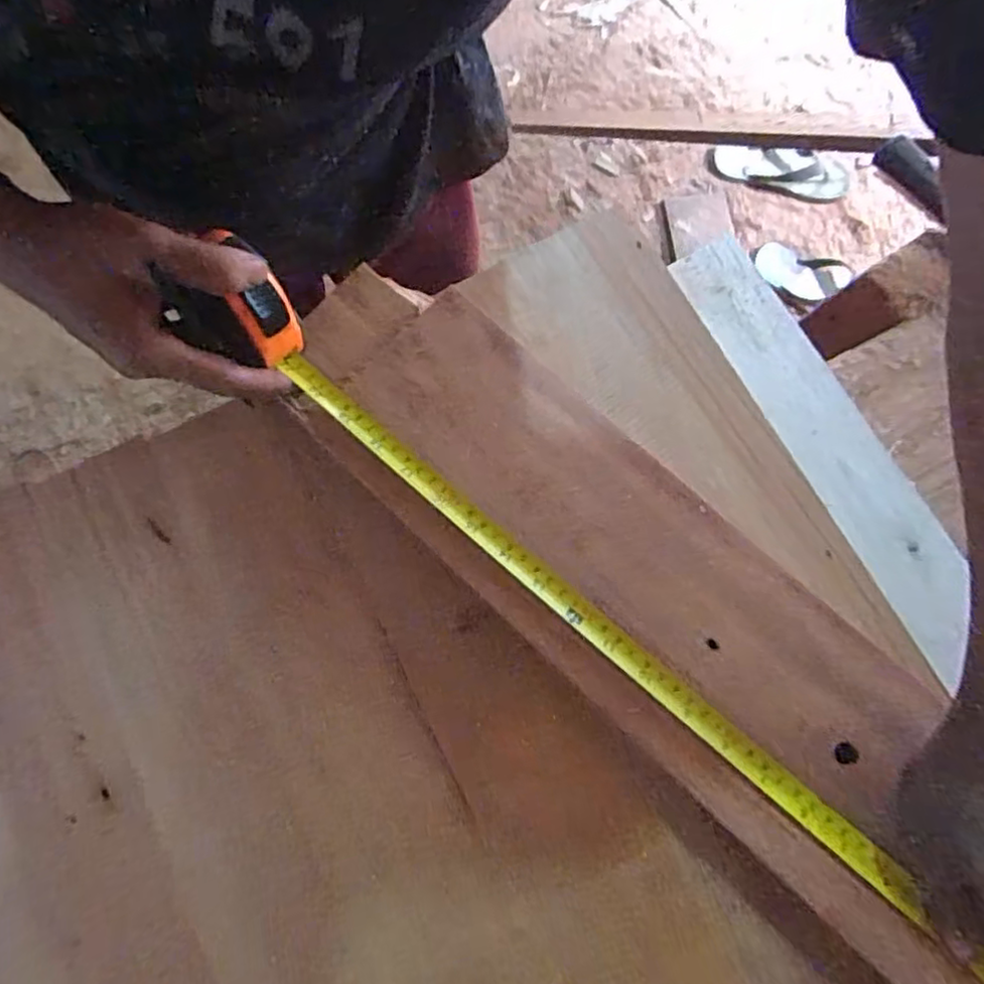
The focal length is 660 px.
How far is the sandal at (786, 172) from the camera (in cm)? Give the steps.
Opposite edges: (706, 152), (850, 187)
True size ≈ 29.1 cm
Size in pixels = sqrt((850 - 706)^2 + (187 - 152)^2) = 148 px
Depth = focal length * true size / size in pixels = 660 * 29.1 / 148 = 129.8 cm
